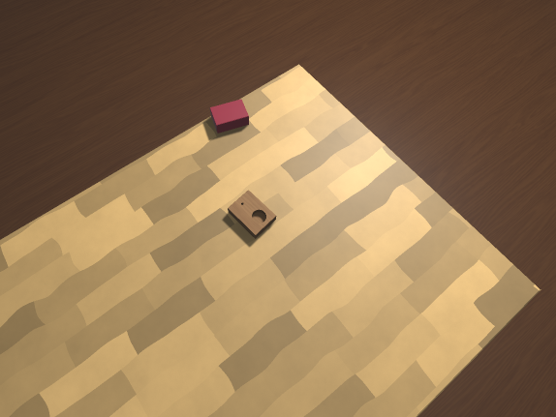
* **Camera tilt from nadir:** 23 degrees
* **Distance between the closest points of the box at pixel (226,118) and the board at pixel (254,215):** 139 mm
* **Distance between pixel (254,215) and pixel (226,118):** 193 mm
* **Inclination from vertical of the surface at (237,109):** 90 degrees
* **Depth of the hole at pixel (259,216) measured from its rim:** 11 mm
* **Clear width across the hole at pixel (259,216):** 24 mm
